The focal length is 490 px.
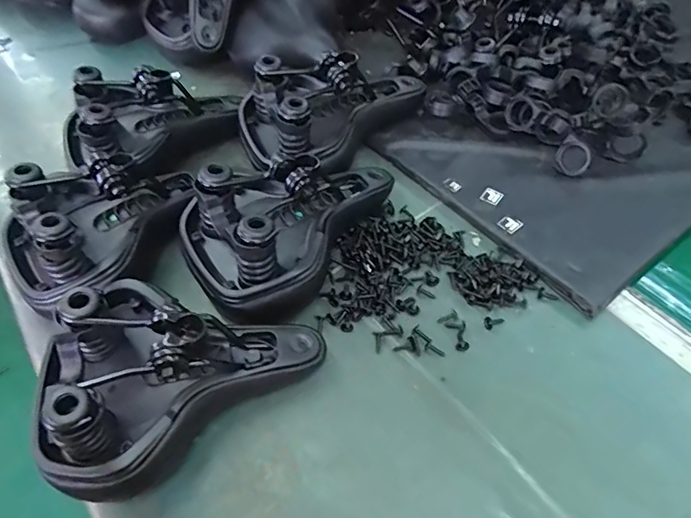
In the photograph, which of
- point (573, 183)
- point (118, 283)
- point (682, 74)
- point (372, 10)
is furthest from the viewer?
point (372, 10)

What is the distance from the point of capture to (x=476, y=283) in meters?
0.528

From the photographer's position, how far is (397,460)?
43.7 cm

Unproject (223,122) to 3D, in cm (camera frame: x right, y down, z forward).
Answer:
(-17.2, -19.4, 69.3)

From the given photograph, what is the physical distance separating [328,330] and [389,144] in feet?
0.929

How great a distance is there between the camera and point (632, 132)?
1.849ft

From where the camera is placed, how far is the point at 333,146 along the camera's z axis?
588 millimetres

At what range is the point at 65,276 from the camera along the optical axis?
49.5cm

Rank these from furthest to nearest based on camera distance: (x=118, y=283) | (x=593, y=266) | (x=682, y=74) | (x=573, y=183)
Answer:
(x=682, y=74)
(x=573, y=183)
(x=593, y=266)
(x=118, y=283)

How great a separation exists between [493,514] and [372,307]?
8.56 inches

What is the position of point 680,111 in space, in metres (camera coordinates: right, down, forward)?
(0.438, -0.194, 0.641)

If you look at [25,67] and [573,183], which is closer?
[573,183]

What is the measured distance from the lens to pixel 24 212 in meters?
0.519

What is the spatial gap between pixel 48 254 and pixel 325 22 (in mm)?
522

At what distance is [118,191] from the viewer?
0.513 m

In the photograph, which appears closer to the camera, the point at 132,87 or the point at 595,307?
the point at 595,307

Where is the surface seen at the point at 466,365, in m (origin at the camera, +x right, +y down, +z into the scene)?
(0.119, 0.104, 0.482)

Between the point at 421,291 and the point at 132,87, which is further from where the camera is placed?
the point at 132,87

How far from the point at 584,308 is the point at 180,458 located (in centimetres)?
41.7

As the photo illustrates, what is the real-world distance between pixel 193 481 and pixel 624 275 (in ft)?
1.534

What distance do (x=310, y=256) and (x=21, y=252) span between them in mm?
335

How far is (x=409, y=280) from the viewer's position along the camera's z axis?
21.23 inches

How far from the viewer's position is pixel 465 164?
2.076ft
